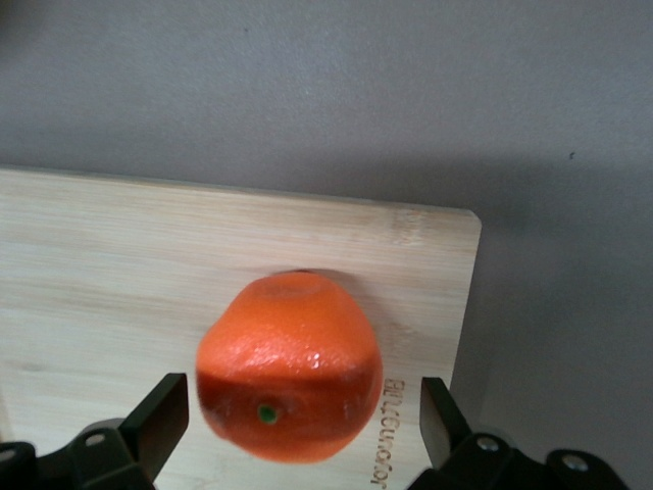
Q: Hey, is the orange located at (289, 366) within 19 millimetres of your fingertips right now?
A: No
